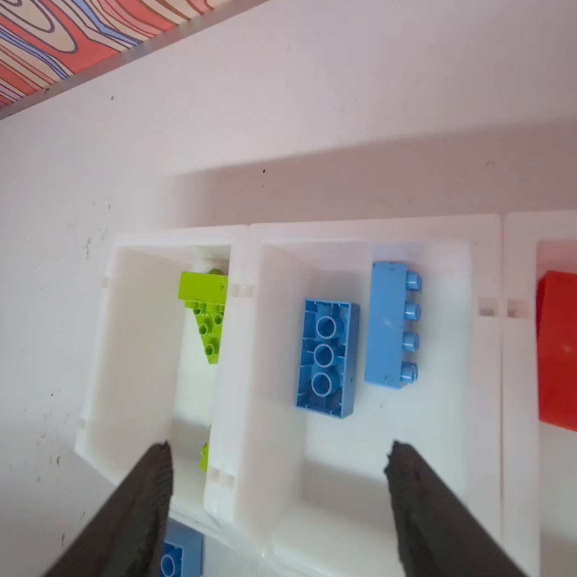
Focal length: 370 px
If you set aside whichever of the red lego at (x=571, y=296) and the blue brick at (x=182, y=546) is farther from the camera, is the blue brick at (x=182, y=546) what remains?
no

If someone wrongly assumed the blue brick at (x=182, y=546) and the red lego at (x=571, y=296) were equally far from the camera, would they underestimate or overestimate how big the red lego at (x=571, y=296) is compared with the blue brick at (x=182, y=546)?
overestimate

After rotating the frame by 180°, which direction from the blue brick at (x=182, y=546), right or left, would you look to find the red lego at (x=571, y=296)?
left

If the photo is rotated 180 degrees, on which side of the blue lego at (x=331, y=319) does the blue brick at (x=182, y=546) appear, left or right?
right

To slide the blue lego at (x=331, y=319) horizontally in the image until it touches the red lego at (x=571, y=296), which way does the blue lego at (x=331, y=319) move, right or left?
right

